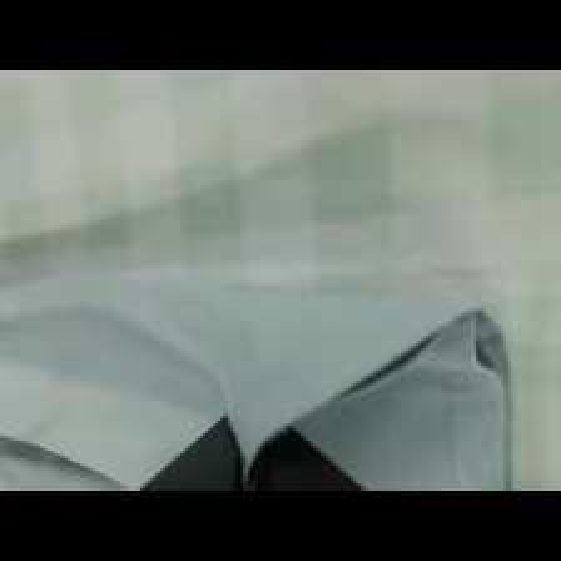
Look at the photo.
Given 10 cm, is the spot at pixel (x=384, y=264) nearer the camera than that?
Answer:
nope
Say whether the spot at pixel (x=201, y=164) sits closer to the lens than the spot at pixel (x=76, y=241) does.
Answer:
yep
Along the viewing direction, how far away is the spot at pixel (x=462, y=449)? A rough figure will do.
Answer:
Estimated at 25 cm.
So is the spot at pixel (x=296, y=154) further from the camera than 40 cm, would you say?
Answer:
nope
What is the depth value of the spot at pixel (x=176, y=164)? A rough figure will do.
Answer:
31 cm or so.
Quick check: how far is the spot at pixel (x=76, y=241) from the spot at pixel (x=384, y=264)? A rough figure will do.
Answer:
About 20 cm apart.
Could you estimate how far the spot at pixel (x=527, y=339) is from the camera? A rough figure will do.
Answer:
Its depth is about 23 cm.
